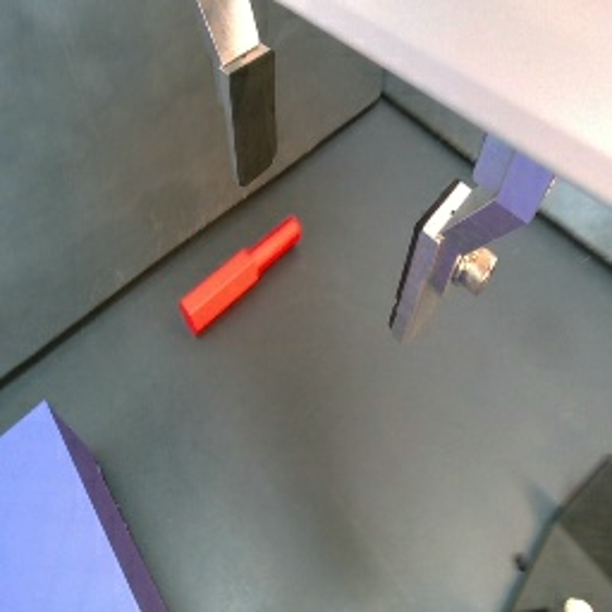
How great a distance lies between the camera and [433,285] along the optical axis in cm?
12.3

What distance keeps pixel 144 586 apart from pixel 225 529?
0.160 feet

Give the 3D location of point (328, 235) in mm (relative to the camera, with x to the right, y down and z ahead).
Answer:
(25, -45, 309)

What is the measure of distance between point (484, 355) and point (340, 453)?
0.385 ft

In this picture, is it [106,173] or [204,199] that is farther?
[204,199]

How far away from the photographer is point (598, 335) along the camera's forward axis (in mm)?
271

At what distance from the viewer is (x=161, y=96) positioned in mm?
277

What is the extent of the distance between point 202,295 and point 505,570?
0.218m

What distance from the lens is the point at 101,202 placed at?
0.261 meters

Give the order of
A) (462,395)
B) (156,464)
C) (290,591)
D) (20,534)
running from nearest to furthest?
(20,534)
(290,591)
(156,464)
(462,395)

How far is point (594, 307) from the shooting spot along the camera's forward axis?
0.282 m

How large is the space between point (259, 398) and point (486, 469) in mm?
144

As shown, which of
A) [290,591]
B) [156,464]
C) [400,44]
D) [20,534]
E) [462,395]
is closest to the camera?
[400,44]

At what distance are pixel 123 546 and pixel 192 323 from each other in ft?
0.363

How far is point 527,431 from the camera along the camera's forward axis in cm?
23.8

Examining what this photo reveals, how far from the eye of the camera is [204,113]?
294 millimetres

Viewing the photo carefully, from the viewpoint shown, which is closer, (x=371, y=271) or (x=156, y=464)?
(x=156, y=464)

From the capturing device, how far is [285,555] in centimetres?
20.3

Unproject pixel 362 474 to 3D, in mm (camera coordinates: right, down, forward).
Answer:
(38, 75, 224)

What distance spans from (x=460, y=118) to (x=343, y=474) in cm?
27.7

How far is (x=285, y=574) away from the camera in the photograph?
19.9 cm

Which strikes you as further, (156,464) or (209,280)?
(209,280)

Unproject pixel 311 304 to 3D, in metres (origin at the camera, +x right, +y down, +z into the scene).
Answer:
(0.010, -0.002, 0.278)
